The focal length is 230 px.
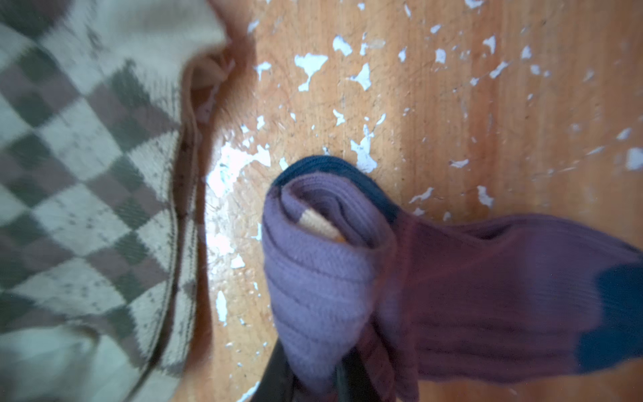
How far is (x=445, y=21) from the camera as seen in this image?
0.322 ft

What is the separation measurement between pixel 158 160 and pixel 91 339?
86 millimetres

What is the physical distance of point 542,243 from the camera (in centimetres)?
10.6

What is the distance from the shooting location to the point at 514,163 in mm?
107

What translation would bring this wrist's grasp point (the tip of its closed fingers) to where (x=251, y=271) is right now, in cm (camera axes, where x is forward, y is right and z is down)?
(1.5, -2.9, -1.5)

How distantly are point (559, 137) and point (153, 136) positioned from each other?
0.178 m

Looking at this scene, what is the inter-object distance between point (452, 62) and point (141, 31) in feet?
0.407

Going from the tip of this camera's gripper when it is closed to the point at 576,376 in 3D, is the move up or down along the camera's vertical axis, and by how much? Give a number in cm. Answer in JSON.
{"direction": "down", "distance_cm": 3.7}

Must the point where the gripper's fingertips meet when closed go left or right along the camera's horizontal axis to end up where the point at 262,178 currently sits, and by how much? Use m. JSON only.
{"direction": "left", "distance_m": 0.023}

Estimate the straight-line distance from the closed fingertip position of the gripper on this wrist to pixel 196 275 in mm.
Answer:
56

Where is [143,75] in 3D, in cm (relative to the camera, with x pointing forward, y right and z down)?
(7.5, -5.7, -3.7)

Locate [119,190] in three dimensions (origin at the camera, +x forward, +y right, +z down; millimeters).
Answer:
(92, -79, -2)

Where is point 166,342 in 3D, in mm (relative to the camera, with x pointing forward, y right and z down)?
(102, -67, 63)

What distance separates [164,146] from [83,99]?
0.112 feet

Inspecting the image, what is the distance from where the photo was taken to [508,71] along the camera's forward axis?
0.102m

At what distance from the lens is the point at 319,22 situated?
0.097 metres

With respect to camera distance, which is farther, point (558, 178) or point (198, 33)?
point (558, 178)

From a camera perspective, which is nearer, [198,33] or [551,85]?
[198,33]

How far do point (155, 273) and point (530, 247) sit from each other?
17.1 centimetres

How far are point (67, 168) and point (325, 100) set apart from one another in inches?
4.26

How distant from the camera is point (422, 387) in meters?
0.121

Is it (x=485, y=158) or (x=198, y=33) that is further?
(x=485, y=158)

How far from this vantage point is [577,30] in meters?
0.101

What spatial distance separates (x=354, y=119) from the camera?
102 mm

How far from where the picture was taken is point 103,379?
0.311 ft
